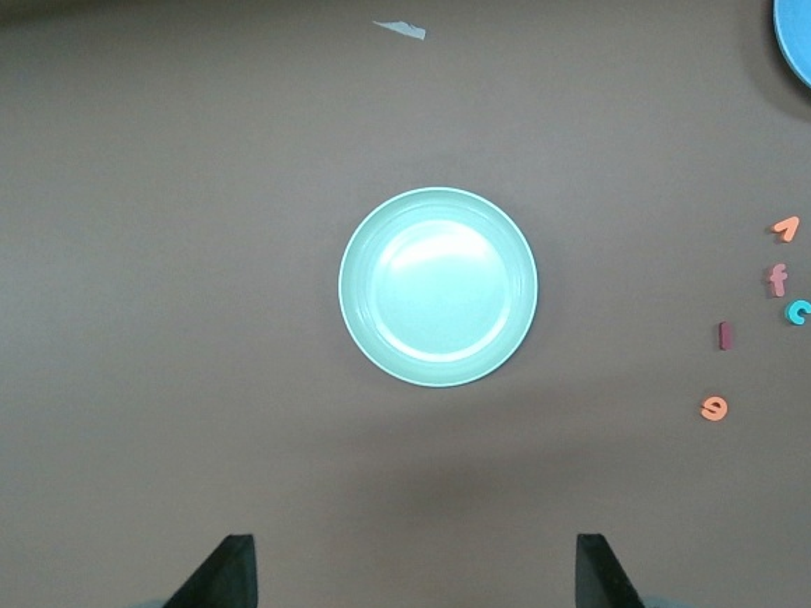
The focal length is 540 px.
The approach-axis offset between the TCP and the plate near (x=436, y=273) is 40 centimetres.
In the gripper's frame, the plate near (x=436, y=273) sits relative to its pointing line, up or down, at 10 centimetres up.
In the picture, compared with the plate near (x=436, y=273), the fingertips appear lower.
